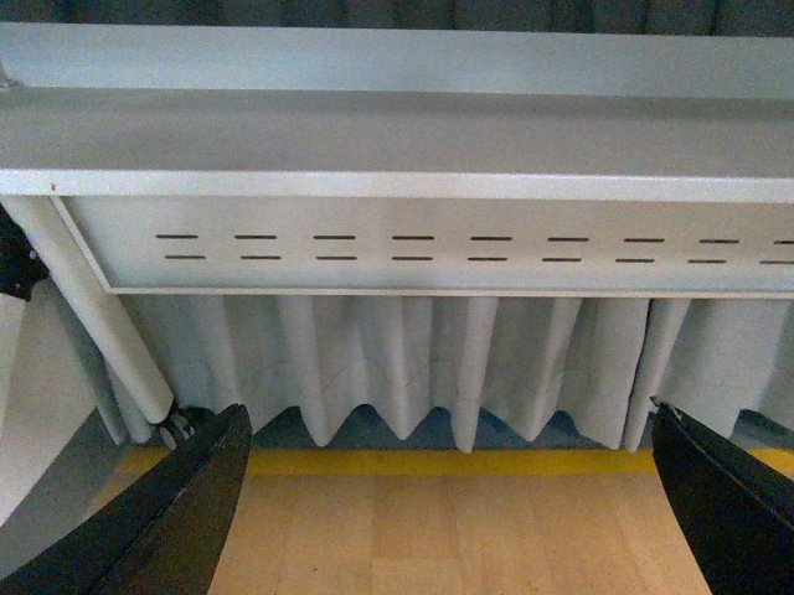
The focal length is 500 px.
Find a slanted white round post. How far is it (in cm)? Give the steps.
Location: (104, 322)
Edges: (83, 325), (119, 302)
Size in pixels = √((119 - 83)² + (325 - 302)²) = 43 px
Physical size ≈ 4.8 cm
Depth = focal length × physical size / size in pixels = 500 × 4.8 / 43 = 55.8 cm
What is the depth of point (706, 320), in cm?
71.0
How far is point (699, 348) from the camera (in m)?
0.731
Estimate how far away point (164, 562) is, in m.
0.070
